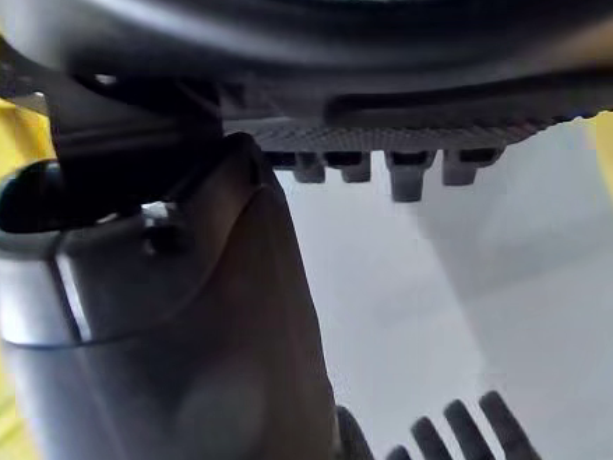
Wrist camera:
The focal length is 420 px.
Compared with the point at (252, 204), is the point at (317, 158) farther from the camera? yes
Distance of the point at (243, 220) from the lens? 2.6 inches
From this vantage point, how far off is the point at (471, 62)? 2.1 inches
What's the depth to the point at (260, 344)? 2.5 inches
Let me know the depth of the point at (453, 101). 2.4 inches
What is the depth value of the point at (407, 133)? 2.9 inches
